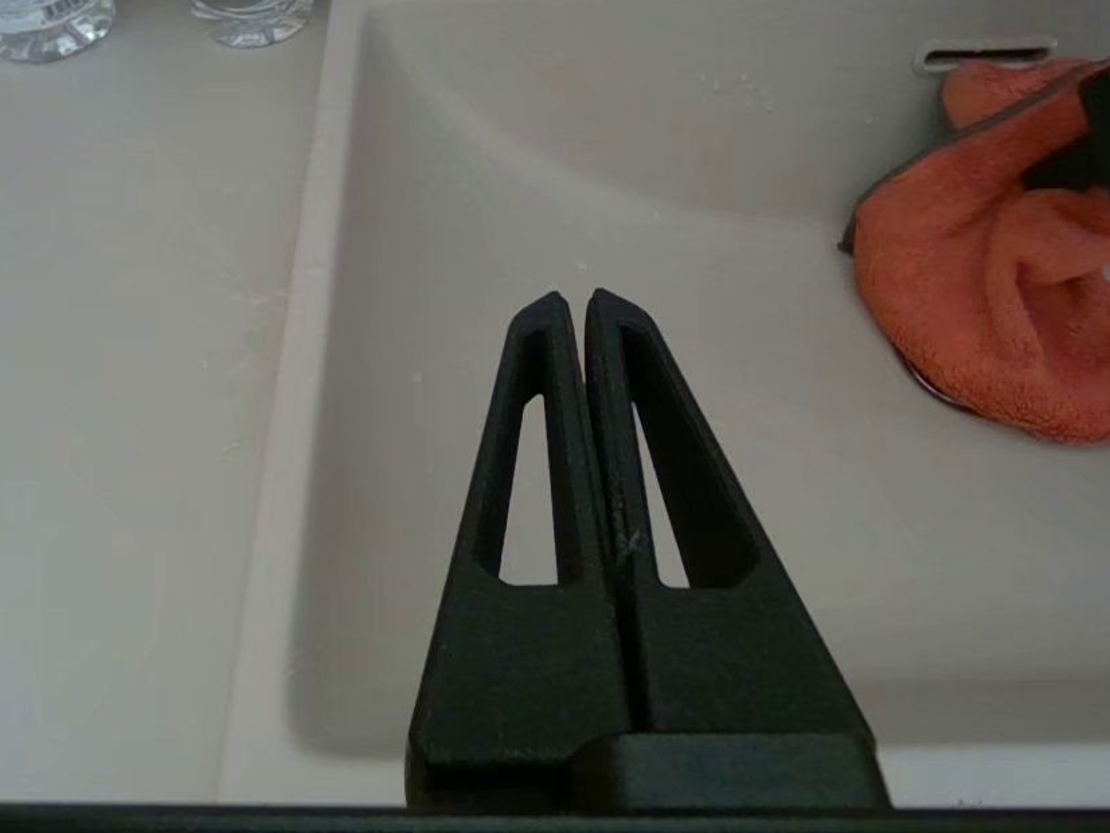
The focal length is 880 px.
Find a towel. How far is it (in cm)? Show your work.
Position in the image: (1020, 333)
Endpoints: (957, 69), (1074, 442)
Size in pixels = sqrt((1074 - 957)^2 + (442 - 69)^2) = 391 px
Physical size: about 18.1 cm
Distance from the camera = focal length * physical size / size in pixels = 880 * 18.1 / 391 = 40.7 cm
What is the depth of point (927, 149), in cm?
40.2
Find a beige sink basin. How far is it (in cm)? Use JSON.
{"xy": [1081, 602], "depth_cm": 36.1}
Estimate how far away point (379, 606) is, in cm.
28.7
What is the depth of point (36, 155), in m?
0.42
